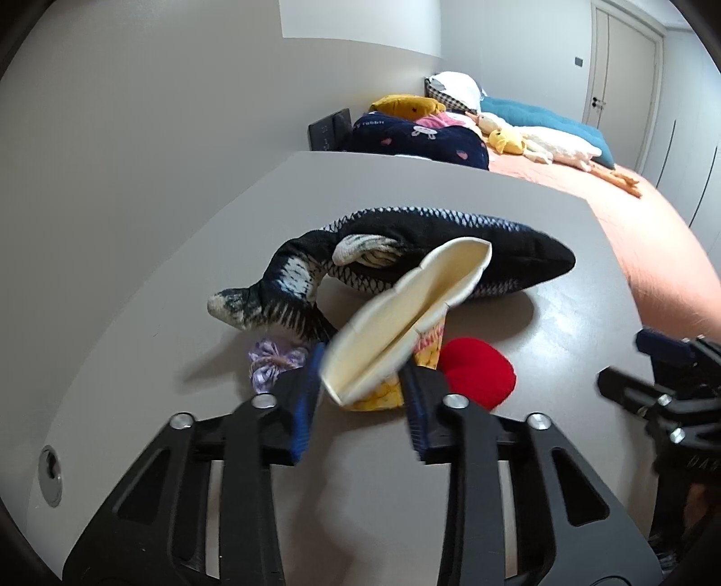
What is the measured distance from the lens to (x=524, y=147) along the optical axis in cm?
113.3

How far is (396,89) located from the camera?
83.9 centimetres

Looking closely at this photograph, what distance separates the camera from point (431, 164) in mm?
367

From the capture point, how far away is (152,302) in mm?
211

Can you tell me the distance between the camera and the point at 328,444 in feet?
0.433

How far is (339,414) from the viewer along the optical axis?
0.145 m

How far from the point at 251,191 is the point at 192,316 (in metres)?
0.214

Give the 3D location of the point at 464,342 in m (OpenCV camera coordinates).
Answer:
(0.059, 0.032, 0.149)

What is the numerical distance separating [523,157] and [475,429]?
4.870ft

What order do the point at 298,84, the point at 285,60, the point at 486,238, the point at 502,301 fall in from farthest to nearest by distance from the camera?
the point at 298,84, the point at 285,60, the point at 502,301, the point at 486,238

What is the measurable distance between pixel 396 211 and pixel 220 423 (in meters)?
0.137

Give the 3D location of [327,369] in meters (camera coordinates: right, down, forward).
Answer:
(-0.013, 0.030, 0.097)

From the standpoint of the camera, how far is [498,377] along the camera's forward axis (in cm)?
13.4

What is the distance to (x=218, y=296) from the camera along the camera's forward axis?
139 mm

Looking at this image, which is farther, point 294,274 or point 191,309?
point 191,309

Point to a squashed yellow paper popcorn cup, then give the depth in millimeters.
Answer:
(397, 311), 107 millimeters

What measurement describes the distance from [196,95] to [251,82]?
0.325 ft

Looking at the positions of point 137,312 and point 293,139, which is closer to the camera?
point 137,312
